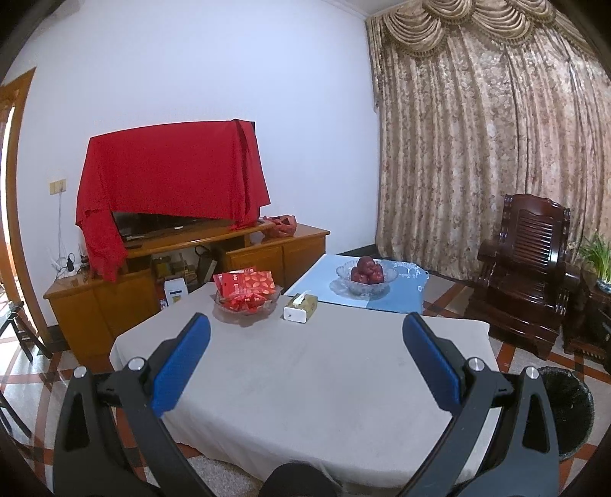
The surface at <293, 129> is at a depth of 74.3 in.
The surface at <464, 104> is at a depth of 65.0 in.
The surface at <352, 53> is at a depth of 81.1 in.
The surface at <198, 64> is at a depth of 46.7 in.
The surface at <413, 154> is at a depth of 90.9 in.
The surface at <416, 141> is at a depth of 87.9 in.
